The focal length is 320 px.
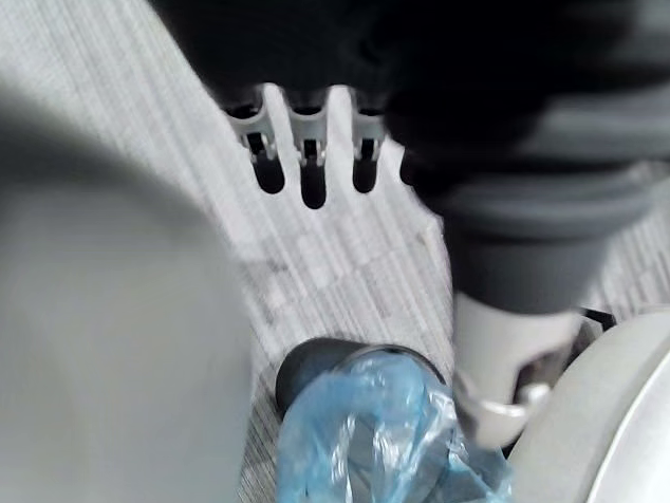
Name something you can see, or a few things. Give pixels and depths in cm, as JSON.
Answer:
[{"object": "blue-bagged bin", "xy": [376, 435], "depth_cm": 29.8}]

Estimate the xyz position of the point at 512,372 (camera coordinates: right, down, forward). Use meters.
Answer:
(0.034, 0.023, 0.060)

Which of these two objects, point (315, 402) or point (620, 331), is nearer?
point (315, 402)

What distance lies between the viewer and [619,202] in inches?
1.61

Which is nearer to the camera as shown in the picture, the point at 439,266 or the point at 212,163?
the point at 212,163

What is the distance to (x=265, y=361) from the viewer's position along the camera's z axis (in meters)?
0.557

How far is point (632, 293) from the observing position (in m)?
0.998

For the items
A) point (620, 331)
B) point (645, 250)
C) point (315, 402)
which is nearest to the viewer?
point (315, 402)

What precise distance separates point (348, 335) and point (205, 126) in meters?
0.453

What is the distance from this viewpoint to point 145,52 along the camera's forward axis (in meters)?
0.538

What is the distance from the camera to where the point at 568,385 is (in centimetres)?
60.2

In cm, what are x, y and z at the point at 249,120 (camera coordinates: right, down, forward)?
(-3.3, -5.1, 12.8)

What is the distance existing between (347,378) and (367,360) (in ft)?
0.110

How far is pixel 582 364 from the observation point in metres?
0.629

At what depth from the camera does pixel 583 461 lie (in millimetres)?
466

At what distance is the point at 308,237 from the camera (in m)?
0.610

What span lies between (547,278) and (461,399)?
0.036m

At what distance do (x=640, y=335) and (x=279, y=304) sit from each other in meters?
0.708
